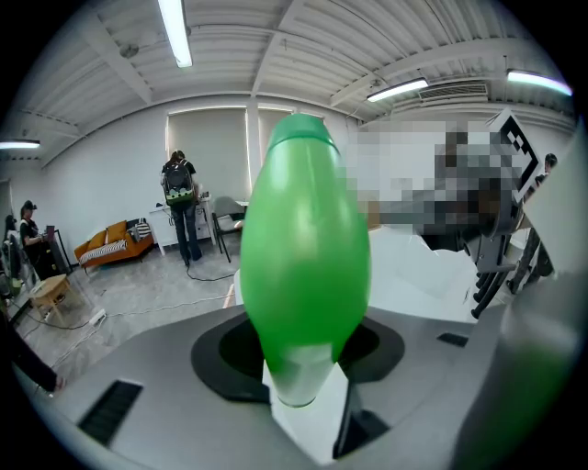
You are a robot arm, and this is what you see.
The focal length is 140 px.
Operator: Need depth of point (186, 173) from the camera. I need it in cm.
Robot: Around 131.1 cm
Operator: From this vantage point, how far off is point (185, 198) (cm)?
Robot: Around 138.0 cm
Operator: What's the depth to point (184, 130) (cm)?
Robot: Around 177.7 cm
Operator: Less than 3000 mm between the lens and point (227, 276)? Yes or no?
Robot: Yes
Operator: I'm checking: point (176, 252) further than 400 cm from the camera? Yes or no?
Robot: No
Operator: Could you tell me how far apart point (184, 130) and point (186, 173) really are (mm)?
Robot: Around 1483 mm
